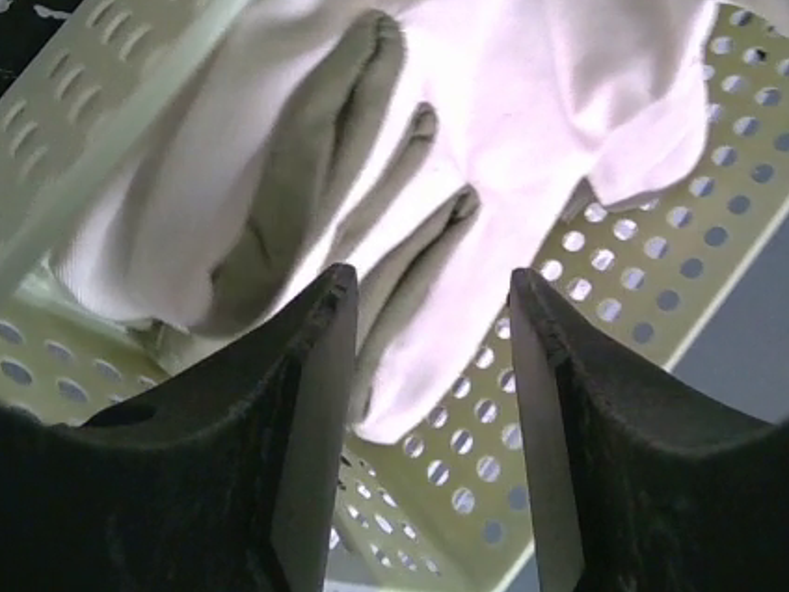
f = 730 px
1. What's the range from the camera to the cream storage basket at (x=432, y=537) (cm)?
approximately 24.7 cm
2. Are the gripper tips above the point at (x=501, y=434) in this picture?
yes
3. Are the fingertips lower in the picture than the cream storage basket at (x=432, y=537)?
no
